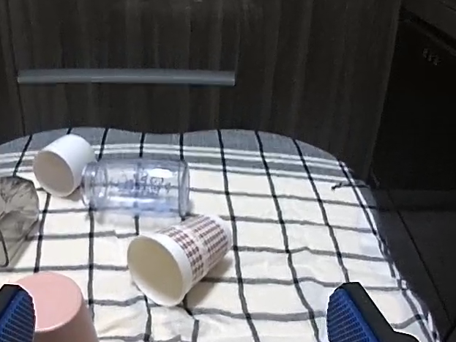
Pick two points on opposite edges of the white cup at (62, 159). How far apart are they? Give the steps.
Actual size ≈ 8.4 cm
Edge pixels: (47, 190), (75, 134)
Size in the image = sqrt((75 - 47)^2 + (190 - 134)^2) = 63 px
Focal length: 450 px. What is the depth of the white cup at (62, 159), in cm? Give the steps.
Depth = focal length * actual size / size in the image = 450 * 8.4 / 63 = 60.0 cm
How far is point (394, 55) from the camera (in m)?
1.025
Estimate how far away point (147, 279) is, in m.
0.440
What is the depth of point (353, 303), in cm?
10.2
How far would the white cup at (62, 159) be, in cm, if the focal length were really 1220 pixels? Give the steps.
Depth = focal length * actual size / size in the image = 1220 * 8.4 / 63 = 162.7 cm
